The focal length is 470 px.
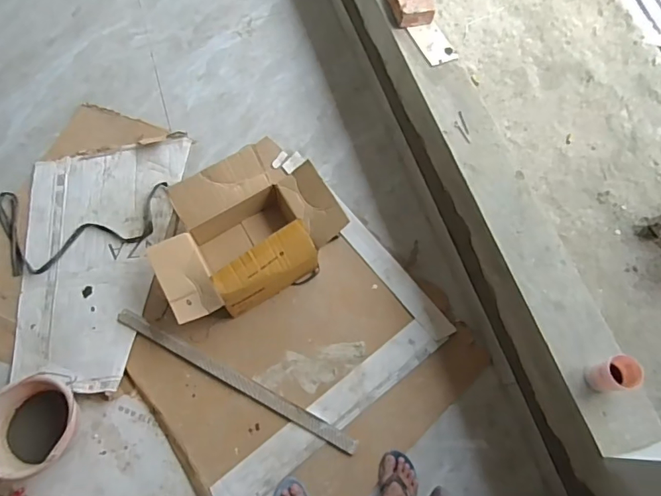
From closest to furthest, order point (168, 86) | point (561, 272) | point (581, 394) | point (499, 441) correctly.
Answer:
point (581, 394), point (561, 272), point (499, 441), point (168, 86)

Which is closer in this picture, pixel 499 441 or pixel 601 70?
pixel 499 441

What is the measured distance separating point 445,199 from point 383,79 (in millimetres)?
509

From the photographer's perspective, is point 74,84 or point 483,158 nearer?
point 483,158

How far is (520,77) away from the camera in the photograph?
1.521 metres

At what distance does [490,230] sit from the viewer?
3.967ft

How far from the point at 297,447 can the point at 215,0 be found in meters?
1.760

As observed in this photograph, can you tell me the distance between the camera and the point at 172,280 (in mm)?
1330

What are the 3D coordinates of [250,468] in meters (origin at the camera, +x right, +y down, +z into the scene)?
(-0.218, 0.602, 1.287)

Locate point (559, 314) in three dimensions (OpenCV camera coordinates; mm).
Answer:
(535, 156, 1133)

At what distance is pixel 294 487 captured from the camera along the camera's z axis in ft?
4.161

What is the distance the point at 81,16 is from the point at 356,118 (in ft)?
4.016

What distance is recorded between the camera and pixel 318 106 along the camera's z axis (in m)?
1.796

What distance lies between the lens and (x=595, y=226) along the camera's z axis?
1.325m

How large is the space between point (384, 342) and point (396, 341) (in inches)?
1.40

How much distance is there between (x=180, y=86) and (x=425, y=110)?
958 mm

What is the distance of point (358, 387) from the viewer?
4.515ft

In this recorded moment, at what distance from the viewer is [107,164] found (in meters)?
1.644

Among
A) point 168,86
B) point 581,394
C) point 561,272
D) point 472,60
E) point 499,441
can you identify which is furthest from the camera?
point 168,86

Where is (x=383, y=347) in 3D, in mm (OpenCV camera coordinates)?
(157, 297, 1427)

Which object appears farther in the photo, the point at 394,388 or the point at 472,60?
the point at 472,60

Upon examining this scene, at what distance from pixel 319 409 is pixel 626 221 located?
3.273 feet

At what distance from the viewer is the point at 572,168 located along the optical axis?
1.400m
